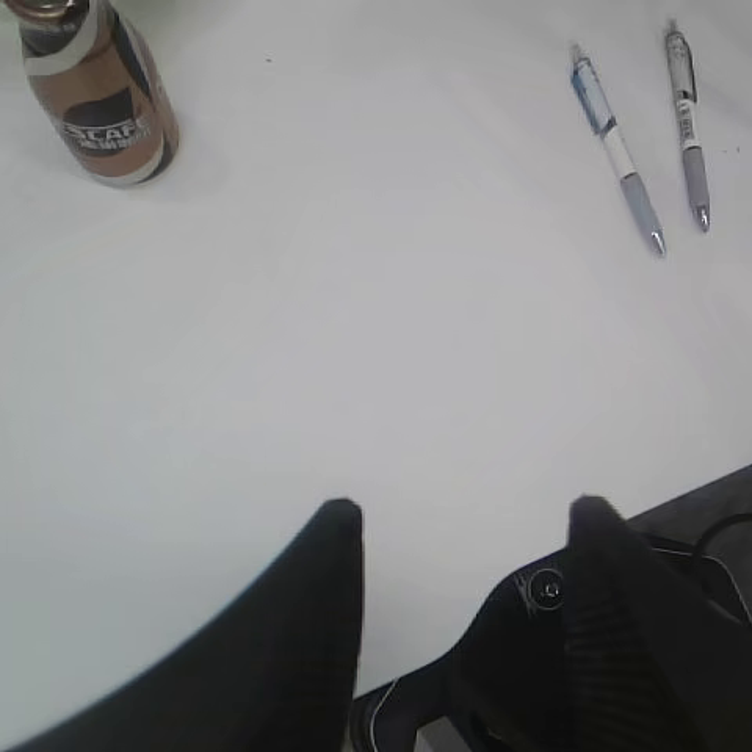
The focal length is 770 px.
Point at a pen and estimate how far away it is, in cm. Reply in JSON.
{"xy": [585, 82], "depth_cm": 48.4}
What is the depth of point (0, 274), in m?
0.41
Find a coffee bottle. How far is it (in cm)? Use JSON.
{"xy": [91, 66], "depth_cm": 33.5}
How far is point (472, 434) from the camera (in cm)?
42.6
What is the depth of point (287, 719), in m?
0.07
